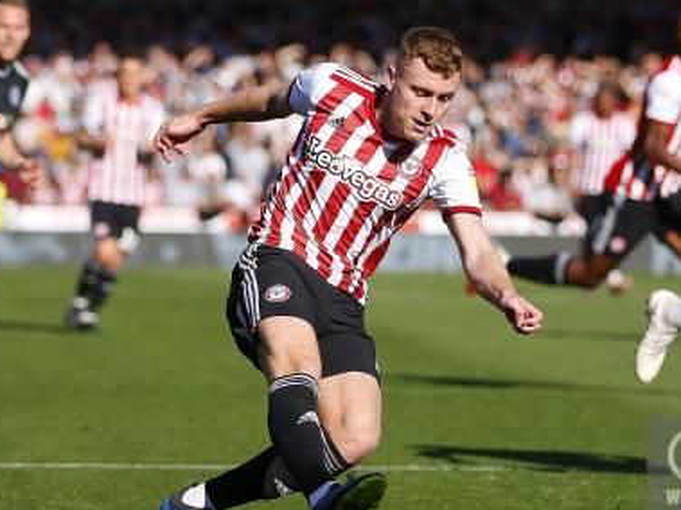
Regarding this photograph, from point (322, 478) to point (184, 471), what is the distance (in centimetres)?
625

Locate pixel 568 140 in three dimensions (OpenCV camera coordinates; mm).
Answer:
(3341, -1670, 60642)

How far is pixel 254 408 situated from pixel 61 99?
3915cm

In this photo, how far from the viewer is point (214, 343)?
105 ft

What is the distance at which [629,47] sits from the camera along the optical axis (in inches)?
2930

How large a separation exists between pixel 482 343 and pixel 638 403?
8315 mm

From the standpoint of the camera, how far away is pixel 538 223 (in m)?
54.8

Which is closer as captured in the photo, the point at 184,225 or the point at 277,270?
the point at 277,270

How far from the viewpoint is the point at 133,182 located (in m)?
35.3

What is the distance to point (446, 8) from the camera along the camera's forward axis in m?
76.7

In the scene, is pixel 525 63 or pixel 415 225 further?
pixel 525 63

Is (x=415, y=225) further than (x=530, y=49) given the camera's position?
No

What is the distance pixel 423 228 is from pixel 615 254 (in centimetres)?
2899

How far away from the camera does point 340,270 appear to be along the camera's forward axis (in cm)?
1359

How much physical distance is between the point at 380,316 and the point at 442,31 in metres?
24.8

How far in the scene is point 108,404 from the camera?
78.1ft

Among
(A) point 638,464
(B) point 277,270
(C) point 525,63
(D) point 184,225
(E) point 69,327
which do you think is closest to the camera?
(B) point 277,270

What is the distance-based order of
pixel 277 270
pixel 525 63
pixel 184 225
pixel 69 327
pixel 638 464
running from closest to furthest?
pixel 277 270 < pixel 638 464 < pixel 69 327 < pixel 184 225 < pixel 525 63

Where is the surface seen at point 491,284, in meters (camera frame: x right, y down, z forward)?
(0.47, 0.09, 12.97)

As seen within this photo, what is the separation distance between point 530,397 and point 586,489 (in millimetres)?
7688

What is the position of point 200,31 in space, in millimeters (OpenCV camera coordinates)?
(-2468, -3940, 73027)

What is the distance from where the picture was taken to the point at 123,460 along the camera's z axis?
1900cm

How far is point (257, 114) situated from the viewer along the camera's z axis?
14050 millimetres
